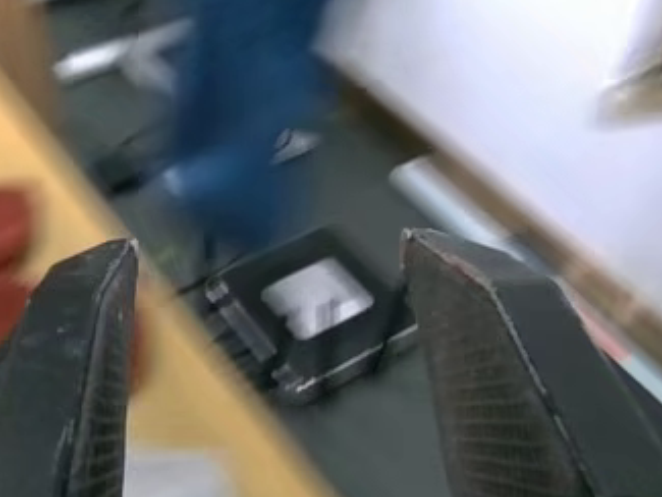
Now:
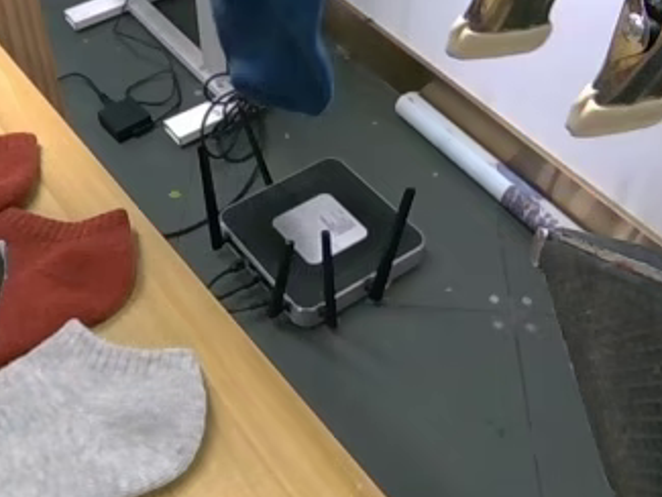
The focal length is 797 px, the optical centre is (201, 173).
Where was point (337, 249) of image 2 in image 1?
[337, 320]
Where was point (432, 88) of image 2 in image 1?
[435, 158]
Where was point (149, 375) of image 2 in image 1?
[157, 485]
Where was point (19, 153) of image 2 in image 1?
[13, 208]
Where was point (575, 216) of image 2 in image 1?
[583, 298]
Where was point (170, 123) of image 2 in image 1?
[167, 177]
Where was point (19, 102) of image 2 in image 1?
[15, 151]
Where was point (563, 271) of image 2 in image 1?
on the gripper
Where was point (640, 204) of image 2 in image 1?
[652, 289]
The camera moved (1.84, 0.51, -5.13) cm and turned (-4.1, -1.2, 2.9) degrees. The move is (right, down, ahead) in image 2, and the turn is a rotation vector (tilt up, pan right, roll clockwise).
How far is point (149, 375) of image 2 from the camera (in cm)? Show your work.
In image 1: (157, 485)
Lens distortion: small
With the camera's turn undone = (157, 485) rotated by (4.1, 1.2, -2.9) degrees = (189, 422)
Shift in y = 422 − 375 = 47 px
Pixels from centre = 422 − 173 = 249 px
Depth = (focal length × move down − pixels from centre × move ahead) / shift = (797 × 0.51 − 249 × (-5.13)) / 47 = (406.47 − (-1277.37)) / 47 = 1683.84 / 47 = 35.8 cm
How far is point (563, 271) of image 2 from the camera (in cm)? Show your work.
In image 1: it moves with the camera, so can't triangulate
Depth by eye ≈ 10.2 cm
